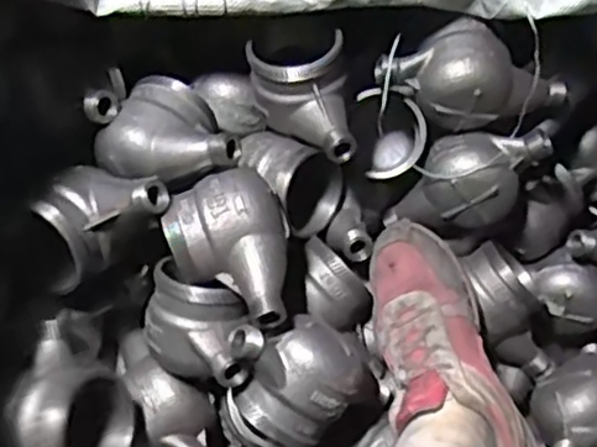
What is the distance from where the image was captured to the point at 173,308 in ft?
1.950

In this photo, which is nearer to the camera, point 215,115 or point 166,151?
point 166,151

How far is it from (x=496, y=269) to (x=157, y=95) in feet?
1.061

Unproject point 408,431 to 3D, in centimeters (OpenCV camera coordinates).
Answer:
(8.0, 15.1, 56.9)

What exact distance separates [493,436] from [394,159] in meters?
0.277

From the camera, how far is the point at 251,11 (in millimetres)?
593

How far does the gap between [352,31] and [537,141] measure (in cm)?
17.9

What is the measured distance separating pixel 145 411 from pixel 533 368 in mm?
361

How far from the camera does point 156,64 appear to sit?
69.5cm

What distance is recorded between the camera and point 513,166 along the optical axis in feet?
2.150

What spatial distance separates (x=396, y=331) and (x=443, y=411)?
0.085 metres

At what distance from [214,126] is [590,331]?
1.340 ft

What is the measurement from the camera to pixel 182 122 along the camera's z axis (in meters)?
0.619

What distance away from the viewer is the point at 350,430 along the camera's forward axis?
64.6 centimetres

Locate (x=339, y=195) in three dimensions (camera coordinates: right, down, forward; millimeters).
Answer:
(35, -24, 680)

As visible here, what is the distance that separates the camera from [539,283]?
0.741 metres

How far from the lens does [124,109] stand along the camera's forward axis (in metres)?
0.615

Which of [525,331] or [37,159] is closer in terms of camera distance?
[37,159]

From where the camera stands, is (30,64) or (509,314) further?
(509,314)

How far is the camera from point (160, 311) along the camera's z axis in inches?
23.52

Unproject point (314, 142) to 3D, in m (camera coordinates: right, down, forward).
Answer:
(0.013, -0.064, 0.621)
